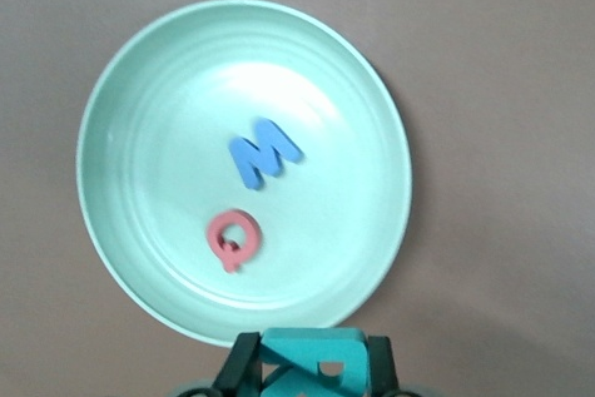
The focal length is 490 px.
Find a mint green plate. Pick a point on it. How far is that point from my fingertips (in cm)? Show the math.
Where the fingertips would meet: pixel (312, 376), depth ≈ 16.4 cm
Mint green plate: pixel (221, 65), depth ≈ 28.7 cm
Forward = object depth - fingertip depth = 28.7 - 16.4 = 12.3 cm
Right of the fingertips ≈ -6.2 cm
Down from the fingertips ≈ -13.8 cm
Total distance = √(forward² + right² + down²) = √(12.3² + (-6.2)² + (-13.8)²) = 19.5 cm
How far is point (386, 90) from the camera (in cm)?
25.8
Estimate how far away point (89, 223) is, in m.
0.293
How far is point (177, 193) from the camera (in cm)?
30.4
